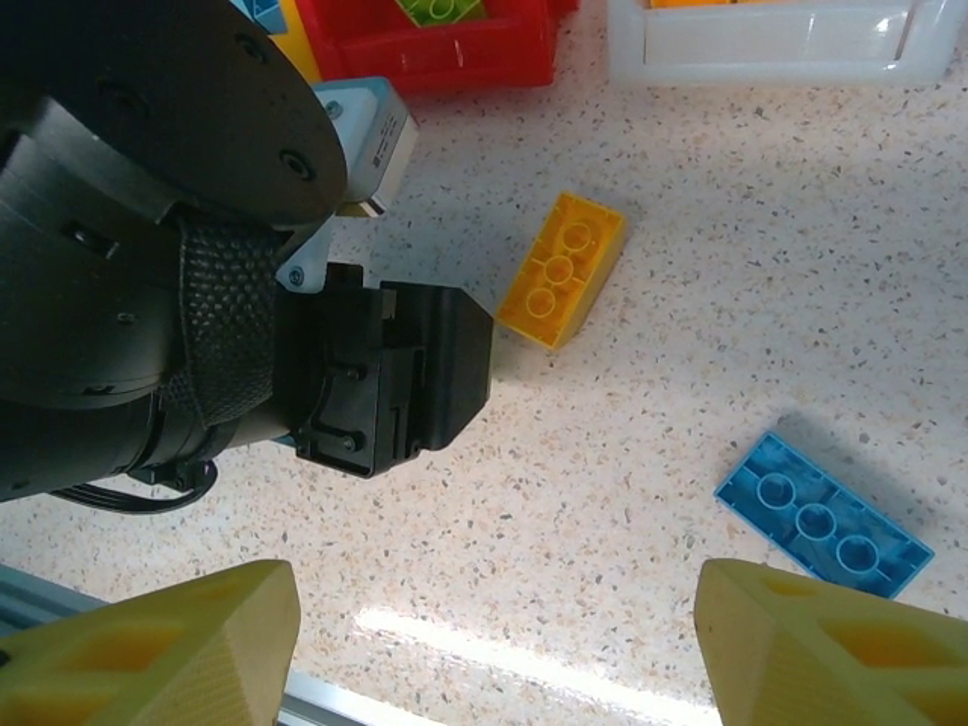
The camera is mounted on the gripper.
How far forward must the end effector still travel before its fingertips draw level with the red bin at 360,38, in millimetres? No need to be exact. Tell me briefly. About 256 millimetres.
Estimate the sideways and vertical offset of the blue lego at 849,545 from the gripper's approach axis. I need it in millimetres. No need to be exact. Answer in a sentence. You'd move 124 millimetres right and 72 millimetres down.
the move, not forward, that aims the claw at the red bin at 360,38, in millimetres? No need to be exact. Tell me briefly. 63 millimetres left and 90 millimetres up, roughly.
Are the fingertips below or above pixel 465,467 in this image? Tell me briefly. The fingertips appear below pixel 465,467 in the image.
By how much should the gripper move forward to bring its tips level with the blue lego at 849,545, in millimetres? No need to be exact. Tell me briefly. About 87 millimetres along the axis.
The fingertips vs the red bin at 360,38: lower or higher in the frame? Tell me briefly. In the frame, the fingertips appear lower than the red bin at 360,38.
